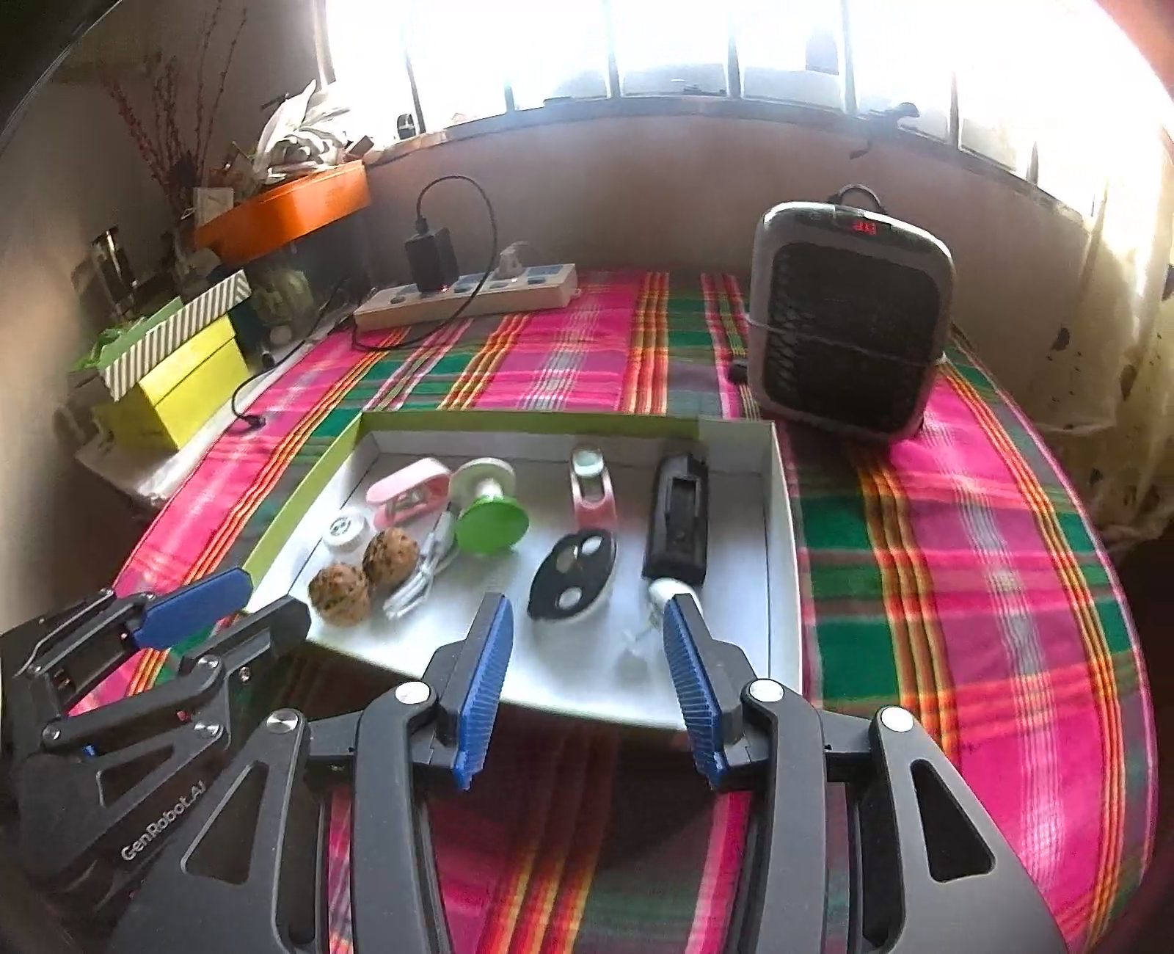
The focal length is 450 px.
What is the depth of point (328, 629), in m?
0.187
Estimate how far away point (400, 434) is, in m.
0.262
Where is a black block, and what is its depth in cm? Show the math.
Position in the image: (679, 521)
Edges: (650, 515), (707, 522)
Size in pixels = sqrt((707 - 650)**2 + (522 - 515)**2) = 57 px
Physical size ~ 2.5 cm
Depth = focal length * physical size / size in pixels = 450 * 2.5 / 57 = 19.7 cm
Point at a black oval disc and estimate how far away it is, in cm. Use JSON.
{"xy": [573, 573], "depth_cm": 17.7}
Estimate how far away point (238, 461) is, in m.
0.307
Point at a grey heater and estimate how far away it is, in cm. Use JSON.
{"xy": [843, 323], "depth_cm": 19.6}
